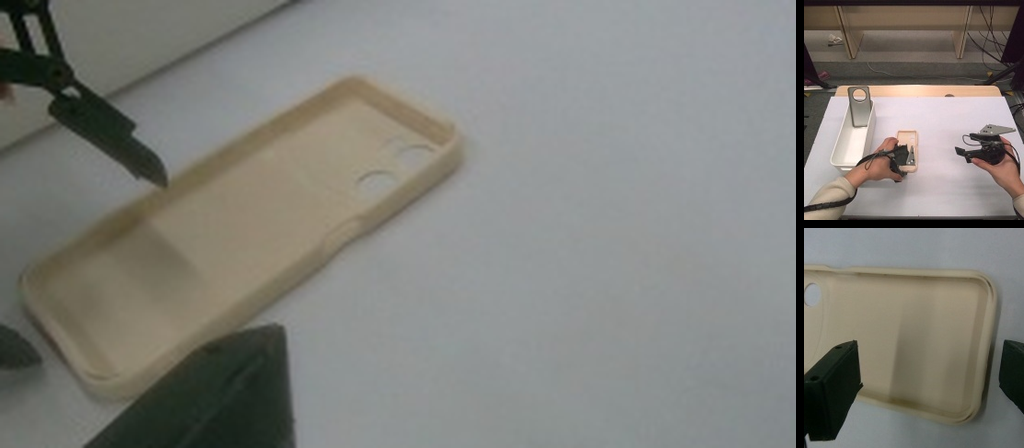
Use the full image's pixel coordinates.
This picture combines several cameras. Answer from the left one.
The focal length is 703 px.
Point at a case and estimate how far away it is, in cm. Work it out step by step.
Position in the image: (246, 220)
Edge pixels: (55, 347), (425, 105)
Apparent span = √((425 − 55)² + (347 − 105)²) = 442 px
True span ≈ 17.2 cm
Distance from the camera = focal length × true span / apparent span = 703 × 17.2 / 442 = 27.4 cm
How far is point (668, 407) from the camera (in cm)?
21.2
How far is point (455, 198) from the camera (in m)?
0.277
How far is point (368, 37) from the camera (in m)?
0.357
